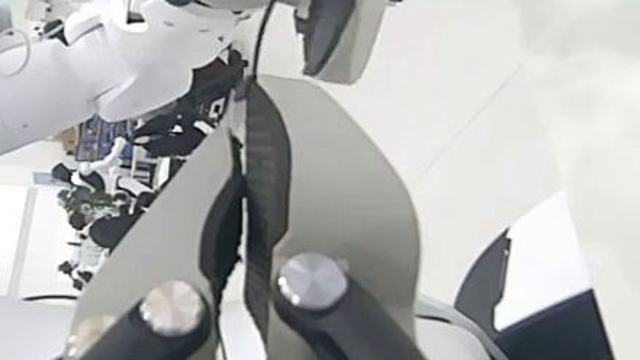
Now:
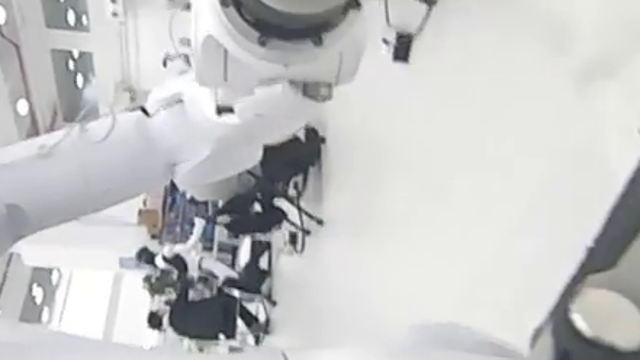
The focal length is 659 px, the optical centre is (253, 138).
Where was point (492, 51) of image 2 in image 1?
out of view
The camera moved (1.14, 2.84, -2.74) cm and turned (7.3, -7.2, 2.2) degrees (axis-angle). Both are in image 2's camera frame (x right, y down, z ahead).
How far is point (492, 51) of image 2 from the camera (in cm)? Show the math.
Same point in image 1: out of view, so can't triangulate
Depth ≈ 205.3 cm
